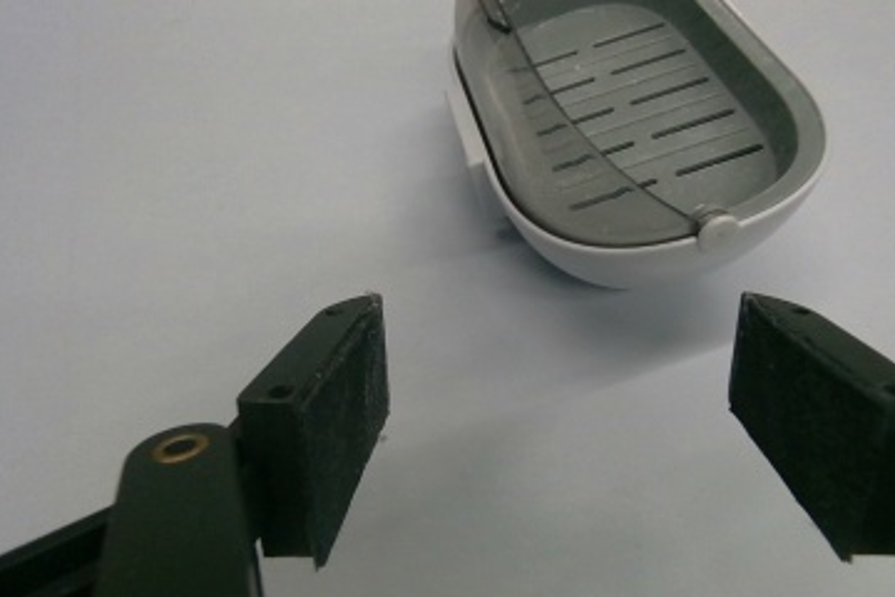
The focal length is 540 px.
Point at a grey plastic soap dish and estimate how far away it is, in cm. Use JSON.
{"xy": [637, 118], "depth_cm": 16.3}
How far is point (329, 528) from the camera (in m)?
0.072
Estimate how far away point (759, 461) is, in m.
0.137
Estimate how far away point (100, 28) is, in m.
0.224
